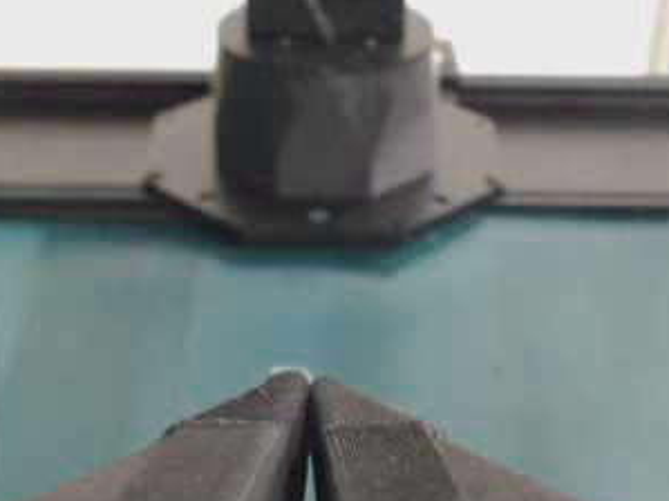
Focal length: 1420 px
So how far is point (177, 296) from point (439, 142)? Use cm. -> ~20.4 cm
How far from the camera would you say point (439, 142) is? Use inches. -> ~32.7 in
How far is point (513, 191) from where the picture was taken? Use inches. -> ~31.6 in
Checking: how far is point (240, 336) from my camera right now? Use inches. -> ~26.5 in
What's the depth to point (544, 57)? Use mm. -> ~1217 mm
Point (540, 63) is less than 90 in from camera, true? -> yes
